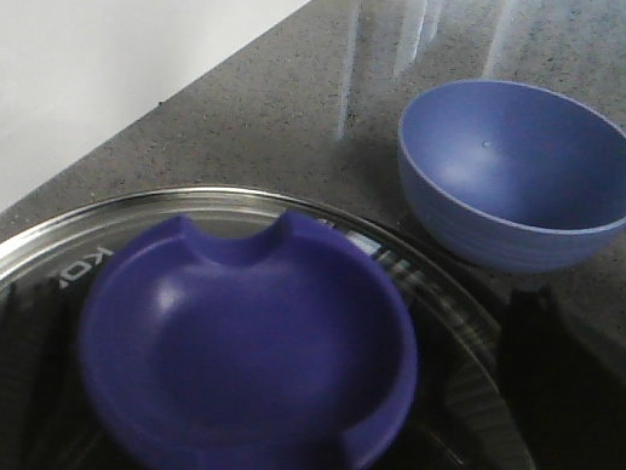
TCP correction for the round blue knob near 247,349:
left 0.8 cm, down 0.3 cm
